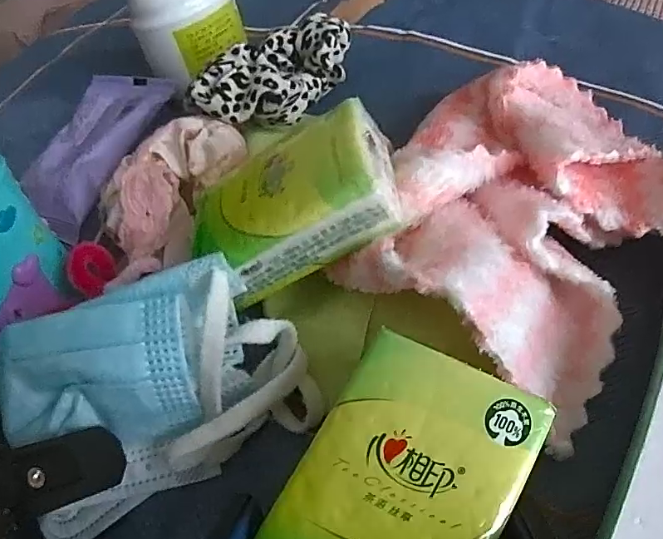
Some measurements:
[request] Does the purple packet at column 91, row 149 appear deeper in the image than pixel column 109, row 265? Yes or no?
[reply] Yes.
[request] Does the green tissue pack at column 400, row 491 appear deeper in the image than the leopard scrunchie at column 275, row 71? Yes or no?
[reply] No.
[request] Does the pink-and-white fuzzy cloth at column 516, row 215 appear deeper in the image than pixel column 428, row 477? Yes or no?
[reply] Yes.
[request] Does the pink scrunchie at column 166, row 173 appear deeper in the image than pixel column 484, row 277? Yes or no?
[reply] Yes.
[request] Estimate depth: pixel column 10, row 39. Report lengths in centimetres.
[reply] The depth is 72.4 cm.
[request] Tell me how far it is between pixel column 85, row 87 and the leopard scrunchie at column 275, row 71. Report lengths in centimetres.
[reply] I get 19.2 cm.
